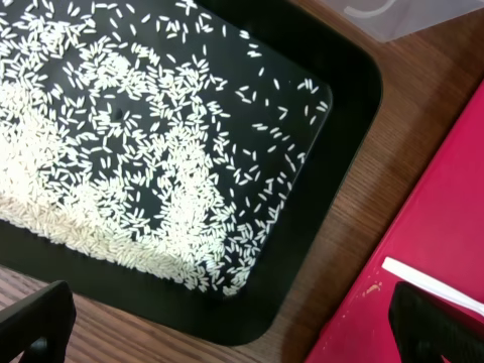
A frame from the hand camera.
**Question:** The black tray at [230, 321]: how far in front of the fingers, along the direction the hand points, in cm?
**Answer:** Still 7.6 cm.

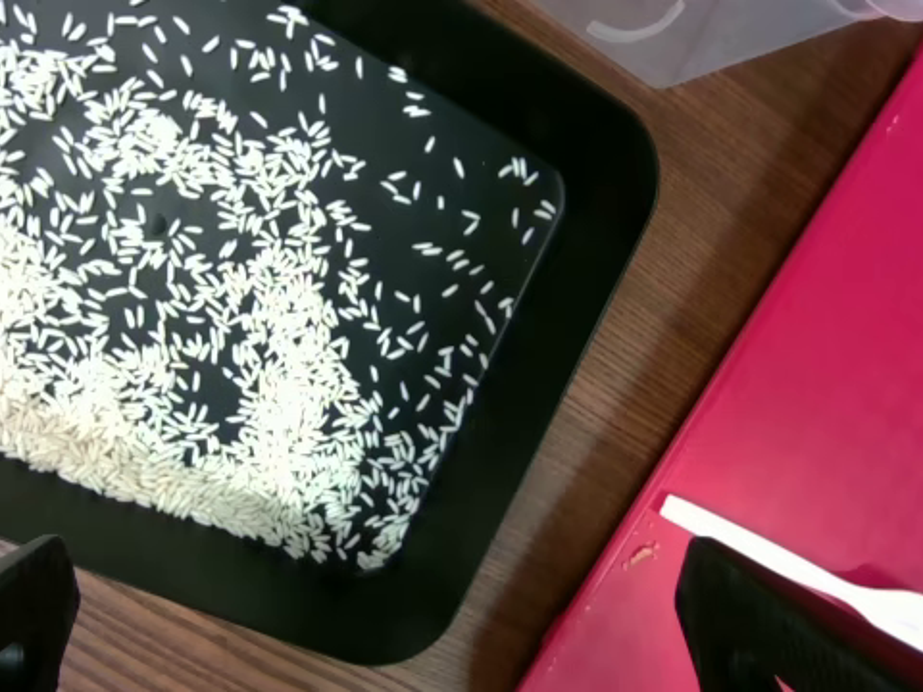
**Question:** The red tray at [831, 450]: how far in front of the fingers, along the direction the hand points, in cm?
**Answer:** Still 14.4 cm.

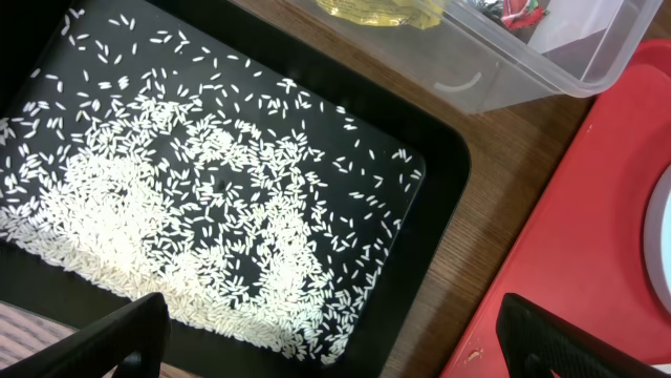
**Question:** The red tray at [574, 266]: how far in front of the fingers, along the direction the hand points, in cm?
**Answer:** Still 14.3 cm.

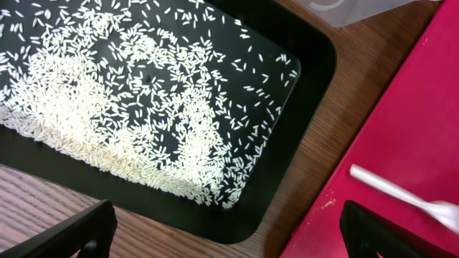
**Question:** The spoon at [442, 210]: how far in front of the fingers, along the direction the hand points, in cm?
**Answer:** Still 13.2 cm.

